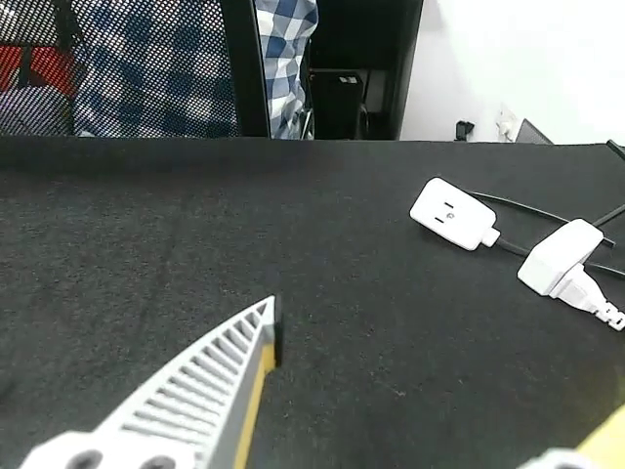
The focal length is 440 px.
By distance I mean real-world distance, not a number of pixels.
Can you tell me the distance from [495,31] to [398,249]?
1.25m

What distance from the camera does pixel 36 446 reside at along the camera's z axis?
0.609ft

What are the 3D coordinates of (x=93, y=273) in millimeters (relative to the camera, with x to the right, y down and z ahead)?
(-124, 25, 265)

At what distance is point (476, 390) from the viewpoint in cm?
21.1

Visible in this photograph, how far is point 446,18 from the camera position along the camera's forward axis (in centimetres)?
132.6

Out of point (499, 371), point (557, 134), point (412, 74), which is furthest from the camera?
point (412, 74)

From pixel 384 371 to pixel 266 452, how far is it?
68mm

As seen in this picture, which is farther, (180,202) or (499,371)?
(180,202)

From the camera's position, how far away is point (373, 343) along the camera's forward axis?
23.0 cm

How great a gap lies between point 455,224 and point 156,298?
0.19 m

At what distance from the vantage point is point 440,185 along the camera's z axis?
288 millimetres

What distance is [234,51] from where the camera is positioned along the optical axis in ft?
1.37

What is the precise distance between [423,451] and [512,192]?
22.6 cm

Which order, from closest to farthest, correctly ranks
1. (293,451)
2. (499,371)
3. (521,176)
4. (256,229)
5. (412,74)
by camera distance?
1. (293,451)
2. (499,371)
3. (256,229)
4. (521,176)
5. (412,74)

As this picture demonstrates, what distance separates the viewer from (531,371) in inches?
8.63

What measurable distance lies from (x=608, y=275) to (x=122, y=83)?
46.5 centimetres

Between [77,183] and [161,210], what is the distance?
77 mm

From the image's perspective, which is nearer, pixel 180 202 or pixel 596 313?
pixel 596 313

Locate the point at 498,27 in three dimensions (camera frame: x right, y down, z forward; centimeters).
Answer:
(55.6, -57.3, 126.2)

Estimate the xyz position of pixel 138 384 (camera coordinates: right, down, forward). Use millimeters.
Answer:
(-77, 72, 209)

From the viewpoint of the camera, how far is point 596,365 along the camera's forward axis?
22.3cm

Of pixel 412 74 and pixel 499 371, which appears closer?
pixel 499 371

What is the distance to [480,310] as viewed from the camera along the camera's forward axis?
9.81 inches
